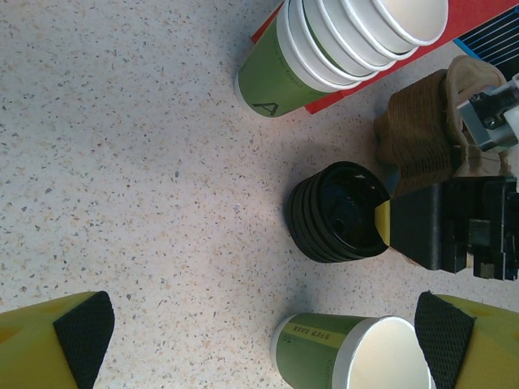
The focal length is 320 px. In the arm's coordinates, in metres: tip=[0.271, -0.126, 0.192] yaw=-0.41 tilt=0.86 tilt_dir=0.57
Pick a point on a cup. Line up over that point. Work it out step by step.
Cup: at (319, 352)
Where the gripper would land: (138, 278)
Offset right in the picture ≈ 0.115 m
Offset up in the picture ≈ -0.051 m
Picture right, in the arm's axes = (cos(yaw), sin(yaw)) = (cos(-0.41), sin(-0.41)) = (0.917, -0.399)
Picture up, in the arm's axes = (-sin(yaw), cos(yaw)) = (0.399, 0.917)
Move = offset right · picture right + offset up · picture up = 0.115 · (0.917, -0.399) + (-0.051) · (0.399, 0.917) = (0.085, -0.093) m
Target = tip + move = (0.271, -0.126) + (0.085, -0.093) = (0.356, -0.219) m
Distance to move = √(0.085² + (-0.093)²) = 0.126 m
Lined up before moving (within 0.02 m)? 0.126 ≥ 0.02, so no
